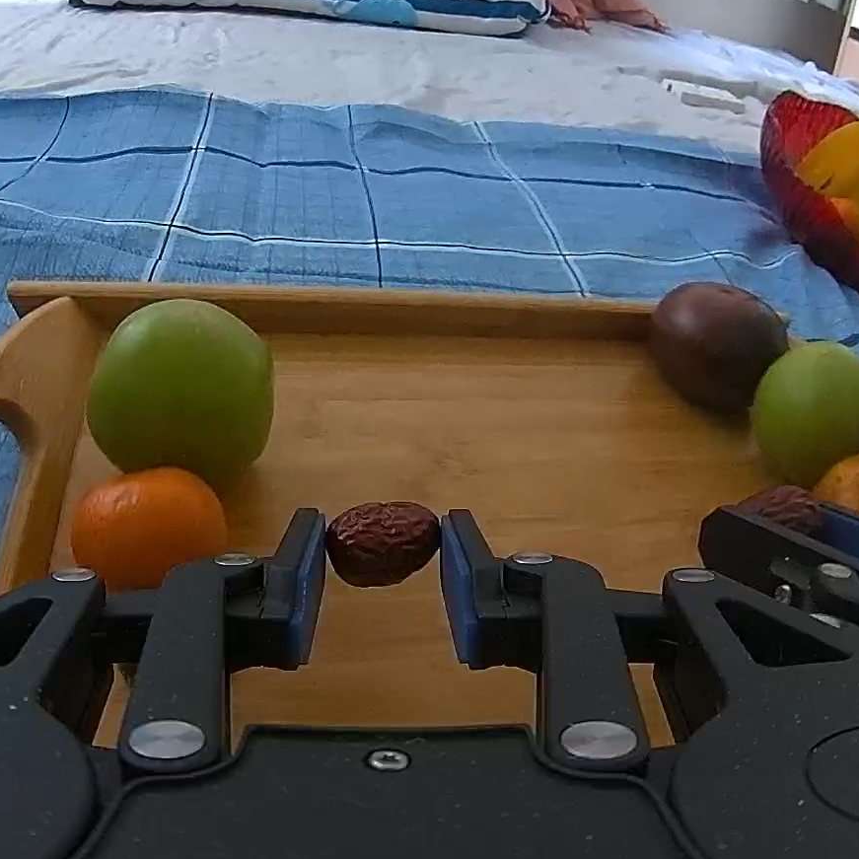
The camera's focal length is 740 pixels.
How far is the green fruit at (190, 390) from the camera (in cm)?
22.2
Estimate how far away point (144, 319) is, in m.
0.208
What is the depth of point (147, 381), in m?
0.201
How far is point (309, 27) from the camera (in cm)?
89.9
